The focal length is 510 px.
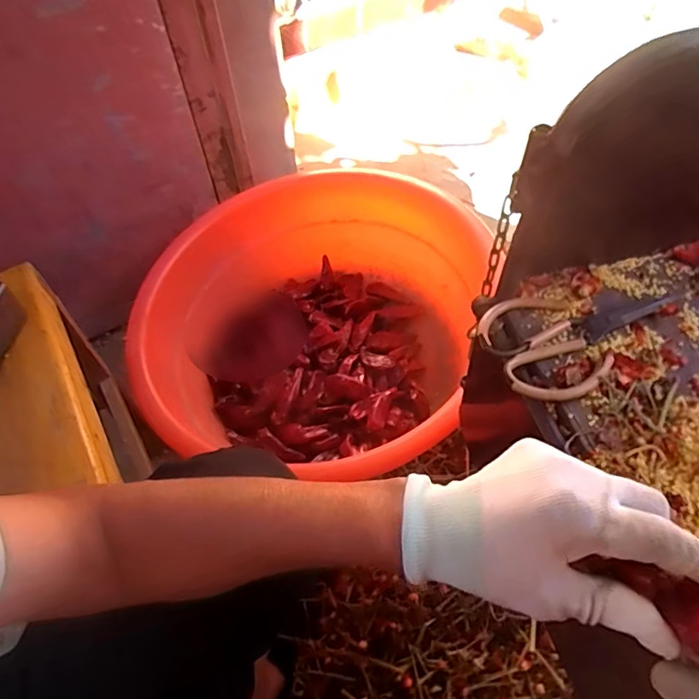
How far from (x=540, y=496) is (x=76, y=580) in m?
0.270

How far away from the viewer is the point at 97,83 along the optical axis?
0.733m

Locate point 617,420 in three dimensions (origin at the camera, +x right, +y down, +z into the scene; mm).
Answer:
(211, 56, 402)

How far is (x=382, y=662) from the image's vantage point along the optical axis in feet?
2.009

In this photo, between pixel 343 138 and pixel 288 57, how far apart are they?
330 millimetres

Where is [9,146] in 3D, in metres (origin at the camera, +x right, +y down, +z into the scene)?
(-0.493, -0.295, 0.740)

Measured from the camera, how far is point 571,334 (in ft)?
1.494

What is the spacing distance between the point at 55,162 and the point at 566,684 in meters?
1.011

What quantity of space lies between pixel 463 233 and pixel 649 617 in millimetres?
744

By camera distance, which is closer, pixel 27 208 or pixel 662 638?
pixel 662 638

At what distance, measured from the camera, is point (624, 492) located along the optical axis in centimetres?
24.5

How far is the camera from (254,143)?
103.6 cm

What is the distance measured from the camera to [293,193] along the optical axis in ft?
3.052

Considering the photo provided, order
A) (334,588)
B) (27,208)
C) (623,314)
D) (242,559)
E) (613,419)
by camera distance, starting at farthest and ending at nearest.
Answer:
1. (27,208)
2. (334,588)
3. (623,314)
4. (613,419)
5. (242,559)

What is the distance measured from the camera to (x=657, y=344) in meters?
0.448

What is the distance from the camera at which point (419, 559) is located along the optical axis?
0.265 meters

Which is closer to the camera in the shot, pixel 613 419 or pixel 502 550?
pixel 502 550

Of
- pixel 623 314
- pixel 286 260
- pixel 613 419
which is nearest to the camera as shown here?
pixel 613 419

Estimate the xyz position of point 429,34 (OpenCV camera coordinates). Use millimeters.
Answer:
(216, -851, 1378)

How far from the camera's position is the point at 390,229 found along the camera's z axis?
95.5 cm

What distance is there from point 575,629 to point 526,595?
1.674ft

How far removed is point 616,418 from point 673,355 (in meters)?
0.091

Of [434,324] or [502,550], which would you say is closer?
[502,550]
